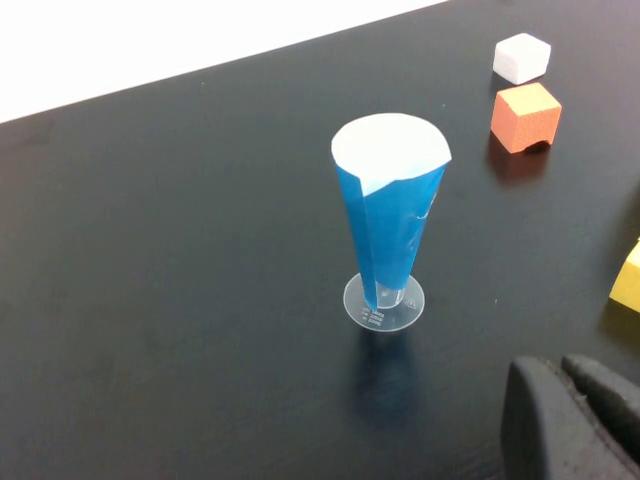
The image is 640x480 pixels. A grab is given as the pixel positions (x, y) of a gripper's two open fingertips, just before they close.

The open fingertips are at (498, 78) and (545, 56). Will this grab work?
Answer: Yes

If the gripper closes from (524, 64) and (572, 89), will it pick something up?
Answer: No

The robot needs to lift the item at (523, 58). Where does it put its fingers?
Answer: [[490, 56], [534, 81]]

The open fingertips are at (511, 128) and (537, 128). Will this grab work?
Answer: No

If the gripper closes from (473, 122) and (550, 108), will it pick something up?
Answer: Yes

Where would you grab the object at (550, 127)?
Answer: [[478, 110], [566, 145]]

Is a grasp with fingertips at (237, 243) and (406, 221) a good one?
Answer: No

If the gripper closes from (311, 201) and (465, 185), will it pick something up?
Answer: Yes

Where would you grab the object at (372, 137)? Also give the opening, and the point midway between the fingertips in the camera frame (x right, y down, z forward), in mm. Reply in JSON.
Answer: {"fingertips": [[312, 186], [465, 192]], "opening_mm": 81, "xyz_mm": [35, -30, 325]}

